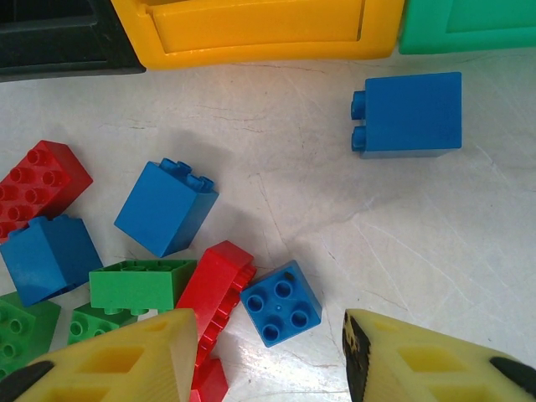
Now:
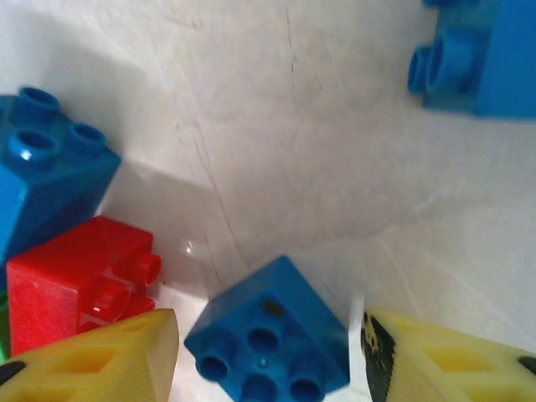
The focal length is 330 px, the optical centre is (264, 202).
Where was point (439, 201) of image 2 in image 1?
[376, 199]
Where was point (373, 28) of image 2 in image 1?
[334, 128]
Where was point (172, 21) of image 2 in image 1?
[248, 130]
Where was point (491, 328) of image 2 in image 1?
[416, 264]
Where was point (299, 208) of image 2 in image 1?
[311, 210]
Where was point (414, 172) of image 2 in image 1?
[362, 187]
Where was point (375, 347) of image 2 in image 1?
on the gripper
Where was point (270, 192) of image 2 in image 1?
[296, 203]
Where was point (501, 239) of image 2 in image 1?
[408, 214]
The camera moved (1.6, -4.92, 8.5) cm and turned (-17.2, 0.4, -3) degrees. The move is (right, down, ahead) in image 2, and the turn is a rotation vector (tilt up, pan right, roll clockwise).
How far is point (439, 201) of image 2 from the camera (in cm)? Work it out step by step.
In image 1: (376, 199)
Lens distortion: small
Corrected for the turn = (376, 199) rotated by (17.2, -0.4, 3) degrees = (381, 103)
Parallax in y = 103 − 201 = -98 px
Pixels from centre = 103 − 202 = -99 px
Depth = (focal length × move down − pixels from centre × move ahead) ÷ parallax = (330 × (-4.92) − (-99) × 8.5) ÷ (-98) = (-1623.6 − (-841.5)) ÷ (-98) = -782.1 ÷ (-98) = 8.0 cm
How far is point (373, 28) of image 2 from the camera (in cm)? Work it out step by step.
In image 1: (334, 128)
Lens distortion: small
Corrected for the turn = (334, 128) rotated by (17.2, -0.4, 3) degrees = (347, 17)
Parallax in x = 347 − 373 = -26 px
Pixels from centre = 347 − 264 = 83 px
Depth = (focal length × move right − pixels from centre × move ahead) ÷ parallax = (330 × 1.6 − 83 × 8.5) ÷ (-26) = (528 − 705.5) ÷ (-26) = -177.5 ÷ (-26) = 6.8 cm
